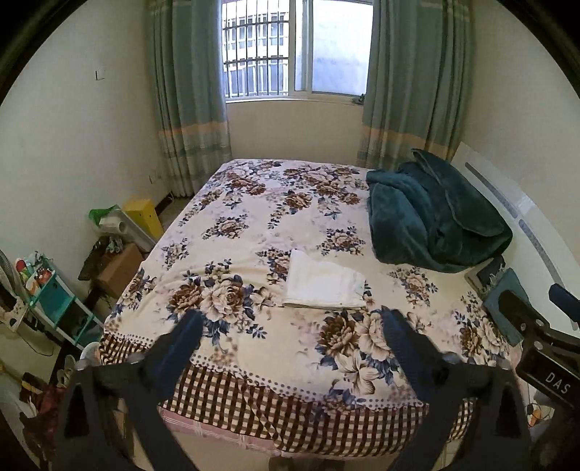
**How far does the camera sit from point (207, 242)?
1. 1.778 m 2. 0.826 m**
2

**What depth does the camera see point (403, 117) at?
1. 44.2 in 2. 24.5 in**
1

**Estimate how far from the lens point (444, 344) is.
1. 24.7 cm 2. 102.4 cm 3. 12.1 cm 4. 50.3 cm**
4

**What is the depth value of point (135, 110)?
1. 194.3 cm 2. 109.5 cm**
2

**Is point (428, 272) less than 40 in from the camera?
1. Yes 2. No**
1

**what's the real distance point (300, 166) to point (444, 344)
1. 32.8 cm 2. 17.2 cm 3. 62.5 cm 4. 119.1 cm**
4

